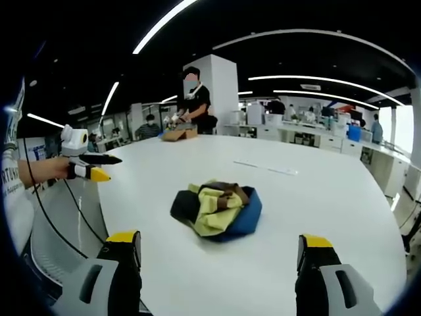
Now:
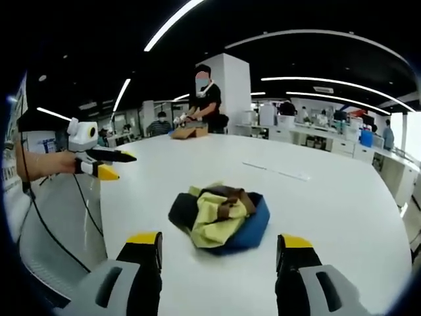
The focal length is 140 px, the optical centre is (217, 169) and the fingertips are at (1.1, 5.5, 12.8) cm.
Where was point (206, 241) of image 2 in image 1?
[208, 230]
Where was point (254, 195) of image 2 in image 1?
[247, 188]
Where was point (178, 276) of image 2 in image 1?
[185, 263]
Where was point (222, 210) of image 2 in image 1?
[220, 202]
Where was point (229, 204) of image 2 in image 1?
[226, 197]
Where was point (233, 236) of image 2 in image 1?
[232, 224]
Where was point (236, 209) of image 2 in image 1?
[232, 200]
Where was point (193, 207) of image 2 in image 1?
[193, 202]
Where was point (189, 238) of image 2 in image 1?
[191, 229]
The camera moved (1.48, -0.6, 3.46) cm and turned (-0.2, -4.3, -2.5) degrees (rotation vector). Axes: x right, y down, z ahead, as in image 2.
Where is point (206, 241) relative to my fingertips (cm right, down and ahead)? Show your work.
In image 1: (208, 230)
Lens distortion: too large to triangulate
Depth: about 19.8 cm
Right of the camera: about -1.7 cm
Down from the camera: about 11.3 cm
From the fingertips = (right, down, depth) - fingertips = (-1.7, 11.3, 19.8) - (1.1, 5.5, 12.8) = (-2.8, 5.8, 7.0) cm
Is that point where the fingertips would close? no
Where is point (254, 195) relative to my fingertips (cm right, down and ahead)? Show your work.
In image 1: (247, 188)
Lens distortion: small
With the camera's turn undone = (247, 188) rotated by (0.2, 4.3, 2.5) degrees = (257, 189)
Shift in y = 189 - 195 = -6 px, too small to triangulate
Depth: about 27.2 cm
Right of the camera: about 7.6 cm
Down from the camera: about 5.2 cm
From the fingertips = (right, down, depth) - fingertips = (7.6, 5.2, 27.2) - (1.1, 5.5, 12.8) = (6.5, -0.3, 14.4) cm
Is that point where the fingertips would close? no
